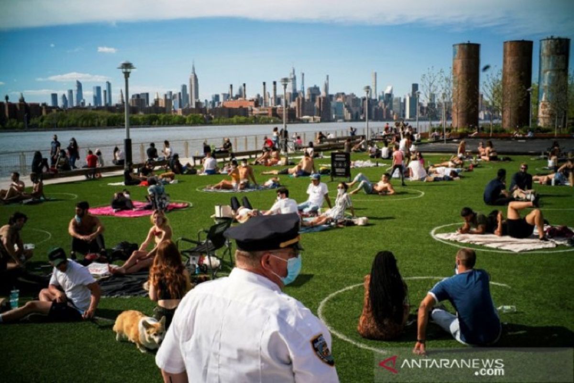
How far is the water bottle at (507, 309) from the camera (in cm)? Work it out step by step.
Edges: (496, 309), (516, 309)
Real size ≈ 30.3 cm
Size in the image = 516 - 496 = 20 px
Focal length ≈ 550 px
Distance = focal length * real size / size in the image = 550 * 30.3 / 20 = 833.2 cm
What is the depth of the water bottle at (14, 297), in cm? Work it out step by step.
Edges: (14, 289), (14, 308)
Real size ≈ 32.9 cm
Size in the image = 308 - 289 = 19 px
Distance = focal length * real size / size in the image = 550 * 32.9 / 19 = 952.4 cm
